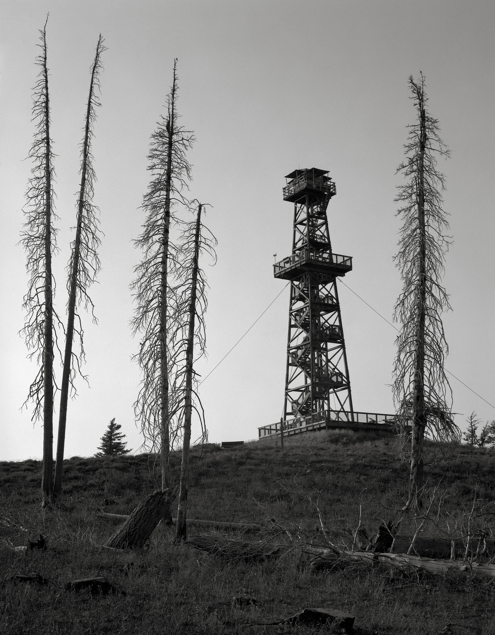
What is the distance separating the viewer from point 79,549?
37.8 ft

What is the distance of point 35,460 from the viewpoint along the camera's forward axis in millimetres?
31219

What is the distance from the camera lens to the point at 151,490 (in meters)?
23.5

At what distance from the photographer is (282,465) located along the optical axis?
28.4m

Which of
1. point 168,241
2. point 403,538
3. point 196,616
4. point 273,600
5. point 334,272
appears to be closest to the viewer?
point 196,616

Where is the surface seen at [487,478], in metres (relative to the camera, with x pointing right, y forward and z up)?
(10.46, 27.34, -7.01)

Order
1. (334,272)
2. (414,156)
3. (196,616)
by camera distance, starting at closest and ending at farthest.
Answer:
(196,616), (414,156), (334,272)

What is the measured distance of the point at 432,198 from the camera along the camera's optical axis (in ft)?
74.7

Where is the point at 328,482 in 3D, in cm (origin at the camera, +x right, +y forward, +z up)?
(323, 2488, -654)

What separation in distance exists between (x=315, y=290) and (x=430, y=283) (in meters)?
22.5

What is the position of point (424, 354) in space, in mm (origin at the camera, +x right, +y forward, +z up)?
(6052, 21484, -1261)

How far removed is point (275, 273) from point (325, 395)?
32.6ft

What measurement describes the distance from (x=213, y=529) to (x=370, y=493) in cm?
1005

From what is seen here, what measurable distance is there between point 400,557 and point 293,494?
11068 mm

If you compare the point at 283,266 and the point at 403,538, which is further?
the point at 283,266

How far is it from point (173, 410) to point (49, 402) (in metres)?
7.31

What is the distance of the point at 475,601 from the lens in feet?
32.1

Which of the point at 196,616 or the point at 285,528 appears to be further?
the point at 285,528

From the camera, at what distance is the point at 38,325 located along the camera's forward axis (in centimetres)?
1989

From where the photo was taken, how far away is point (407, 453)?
72.4 ft

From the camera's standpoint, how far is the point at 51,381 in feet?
65.9

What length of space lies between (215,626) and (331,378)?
3501 cm

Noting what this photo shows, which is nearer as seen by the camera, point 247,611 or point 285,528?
point 247,611
